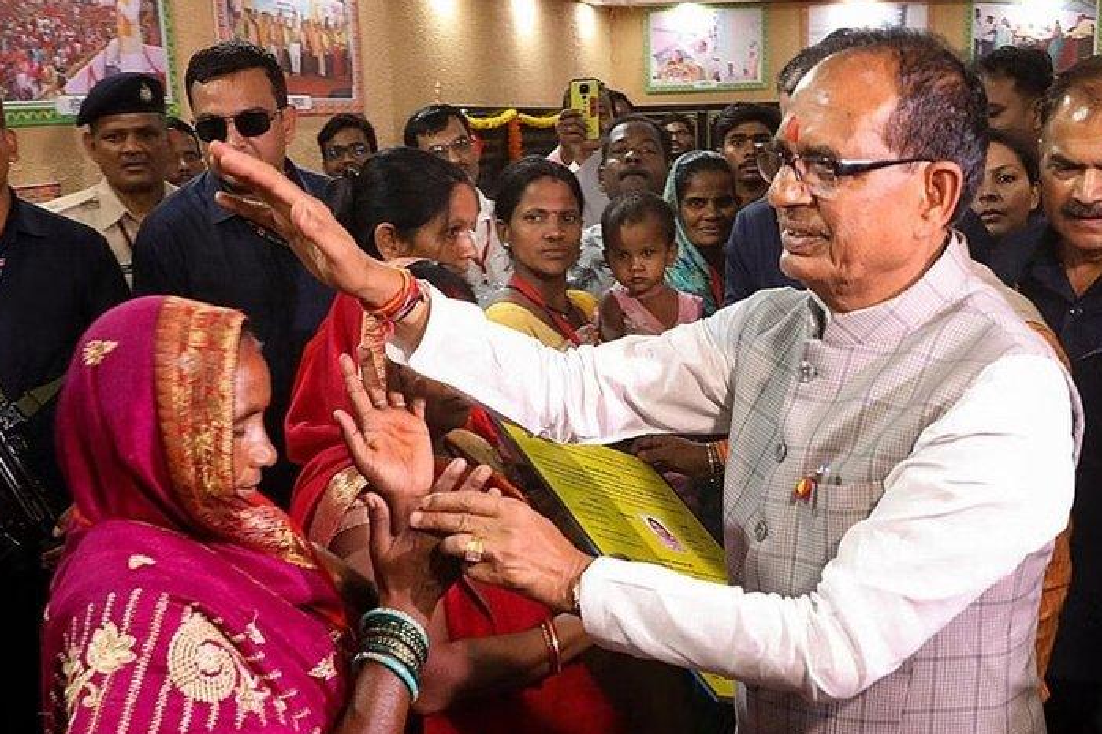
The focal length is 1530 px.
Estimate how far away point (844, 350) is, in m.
1.66
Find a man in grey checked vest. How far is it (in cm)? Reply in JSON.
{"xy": [814, 471], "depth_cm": 162.9}
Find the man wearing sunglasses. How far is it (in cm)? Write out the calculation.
Position in the image: (226, 237)
Opposite edges: (216, 44), (276, 501)
Size in pixels = √((276 - 216)² + (501 - 44)²) = 461 px
Physical size ≈ 82.3 cm
Depth = focal length · physical size / size in pixels = 1530 · 82.3 / 461 = 273.1 cm
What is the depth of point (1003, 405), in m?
1.53
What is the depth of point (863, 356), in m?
1.65
